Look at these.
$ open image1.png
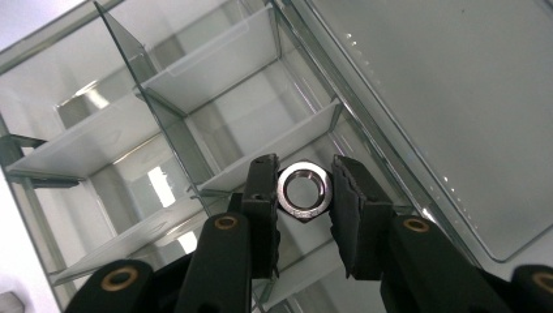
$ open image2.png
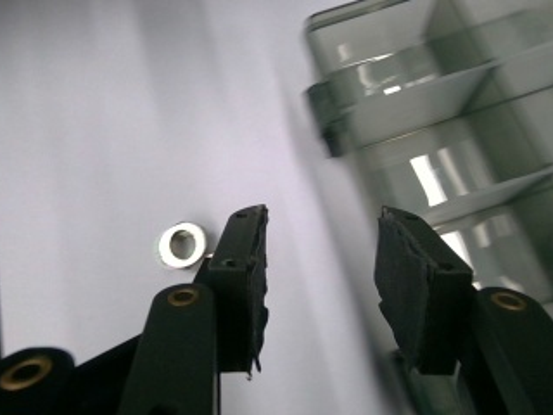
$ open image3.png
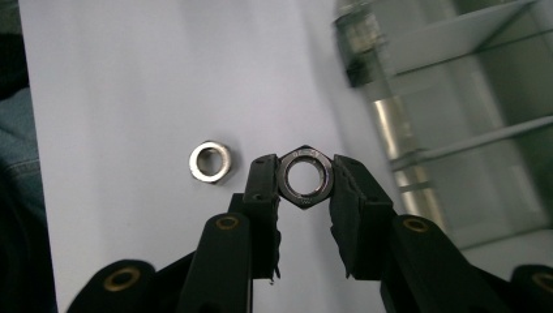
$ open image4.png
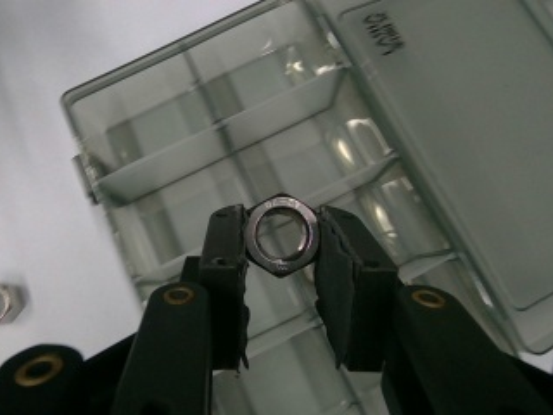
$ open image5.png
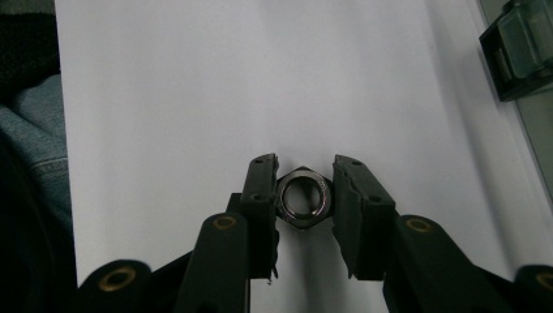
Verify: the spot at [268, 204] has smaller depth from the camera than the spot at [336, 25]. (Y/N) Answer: Y.
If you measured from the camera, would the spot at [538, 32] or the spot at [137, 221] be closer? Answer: spot at [538, 32]
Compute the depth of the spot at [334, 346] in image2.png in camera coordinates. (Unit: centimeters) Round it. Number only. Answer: 17
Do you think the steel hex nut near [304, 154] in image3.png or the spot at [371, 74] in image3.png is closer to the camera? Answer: steel hex nut near [304, 154] in image3.png
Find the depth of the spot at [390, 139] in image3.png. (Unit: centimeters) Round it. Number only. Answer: 15
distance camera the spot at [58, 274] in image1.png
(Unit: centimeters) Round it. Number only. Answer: 10
